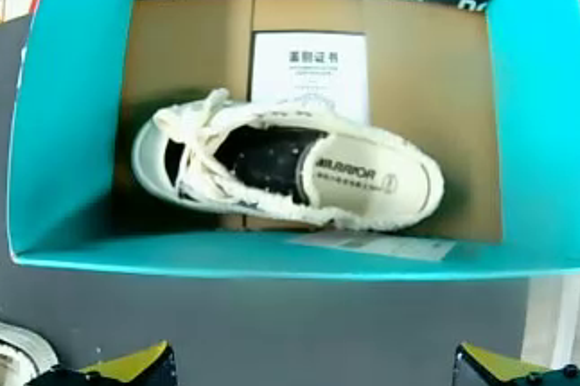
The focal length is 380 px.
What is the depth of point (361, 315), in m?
0.349
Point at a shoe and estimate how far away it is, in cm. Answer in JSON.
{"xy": [290, 160], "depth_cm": 26.4}
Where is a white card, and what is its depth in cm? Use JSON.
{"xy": [298, 67], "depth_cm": 34.5}
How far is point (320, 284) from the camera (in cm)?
34.9
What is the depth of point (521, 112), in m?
0.295
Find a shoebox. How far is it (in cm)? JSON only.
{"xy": [155, 9], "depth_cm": 33.8}
